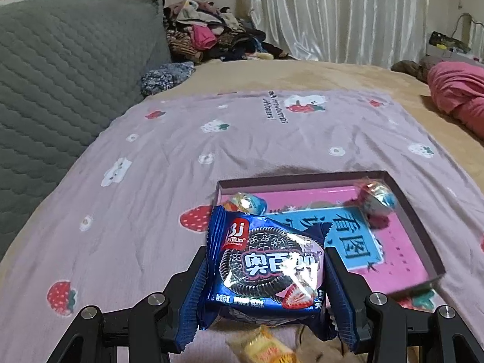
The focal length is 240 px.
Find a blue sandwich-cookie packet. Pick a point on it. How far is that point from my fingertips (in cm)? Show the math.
Where the fingertips would meet: at (269, 252), depth: about 13.1 cm
Blue sandwich-cookie packet: at (270, 266), depth: about 10.4 cm
Ahead = object depth - fingertip depth = 10.4 - 13.1 = -2.7 cm
Right of the fingertips: about 0.0 cm
Down from the fingertips: about -0.1 cm
Straight-line distance = sqrt(ahead^2 + right^2 + down^2) = sqrt((-2.7)^2 + 0.0^2 + (-0.1)^2) = 2.7 cm
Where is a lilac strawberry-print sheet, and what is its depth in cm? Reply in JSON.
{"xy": [117, 125], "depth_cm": 62.5}
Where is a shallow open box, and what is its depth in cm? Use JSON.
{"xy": [405, 240], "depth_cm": 32.2}
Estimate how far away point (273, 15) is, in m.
1.897
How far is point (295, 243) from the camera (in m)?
0.114
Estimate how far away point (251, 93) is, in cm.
77.8
